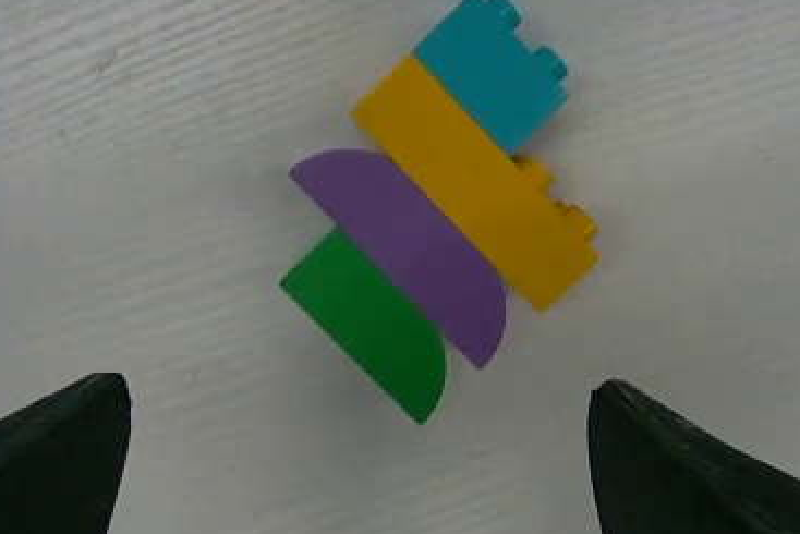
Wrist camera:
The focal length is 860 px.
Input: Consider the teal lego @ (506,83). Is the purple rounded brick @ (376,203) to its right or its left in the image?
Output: Left.
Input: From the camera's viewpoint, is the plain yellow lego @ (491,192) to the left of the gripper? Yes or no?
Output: No.
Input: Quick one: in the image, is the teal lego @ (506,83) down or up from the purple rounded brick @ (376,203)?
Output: Up.
